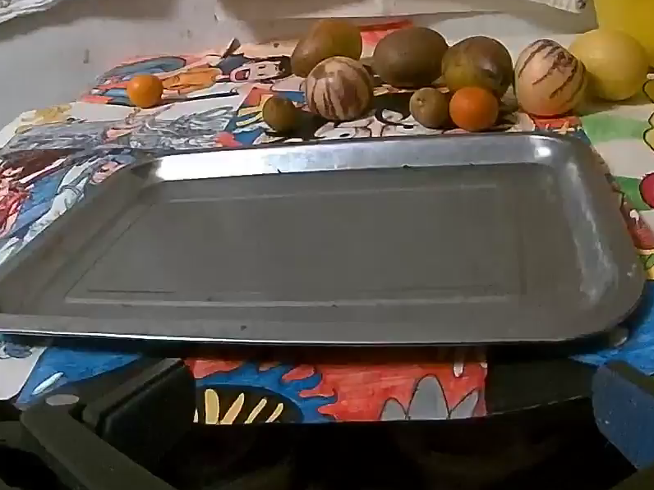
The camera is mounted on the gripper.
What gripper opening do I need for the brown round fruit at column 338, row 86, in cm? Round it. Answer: Best guess: 5 cm.
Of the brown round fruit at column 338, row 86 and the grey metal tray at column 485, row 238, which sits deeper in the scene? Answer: I think the brown round fruit.
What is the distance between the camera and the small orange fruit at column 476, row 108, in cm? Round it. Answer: Roughly 40 cm from the viewpoint.
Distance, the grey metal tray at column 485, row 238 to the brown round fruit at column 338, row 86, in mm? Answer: It's about 198 mm.
